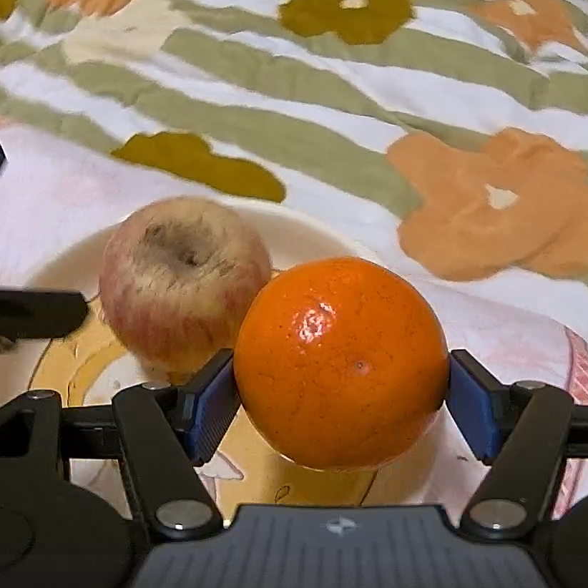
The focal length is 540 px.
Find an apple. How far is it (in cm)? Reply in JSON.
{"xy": [186, 266], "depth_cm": 18.8}
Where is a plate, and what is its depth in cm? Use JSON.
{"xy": [86, 366], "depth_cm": 22.1}
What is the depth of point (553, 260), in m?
0.509
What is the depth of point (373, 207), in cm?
55.6
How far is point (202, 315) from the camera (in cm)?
18.5
